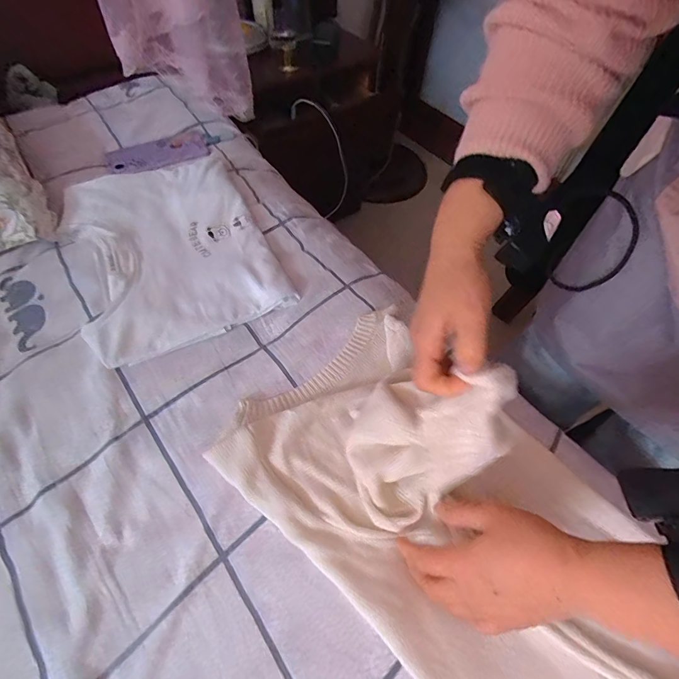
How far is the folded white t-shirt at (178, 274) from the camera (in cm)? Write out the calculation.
Endpoints: (82, 335), (282, 268)
Actual size ~ 28.5 cm
Size in pixels = sqrt((282 - 82)**2 + (335 - 268)**2) = 211 px
Focal length ~ 390 px
Depth = focal length * actual size / size in pixels = 390 * 28.5 / 211 = 52.7 cm
